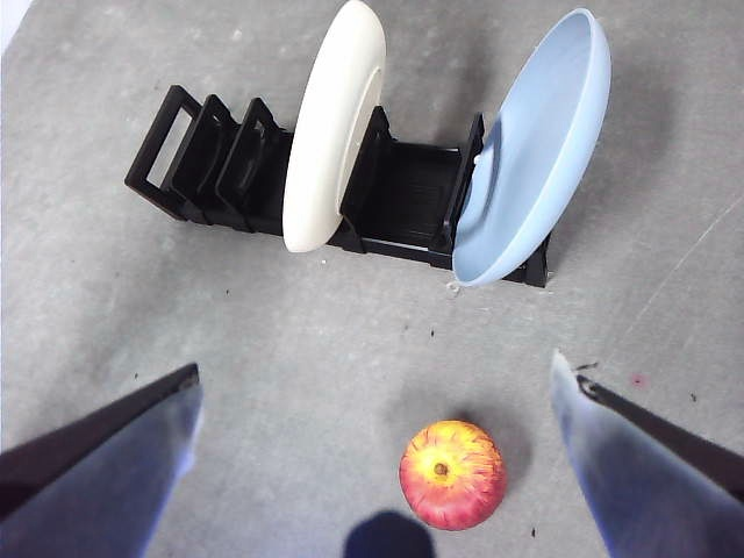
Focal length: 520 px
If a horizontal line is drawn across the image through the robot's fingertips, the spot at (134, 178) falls above it.
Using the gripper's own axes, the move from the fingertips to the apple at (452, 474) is 5 centimeters to the right, 17 centimeters down and 16 centimeters forward.
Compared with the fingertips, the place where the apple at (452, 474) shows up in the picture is lower.
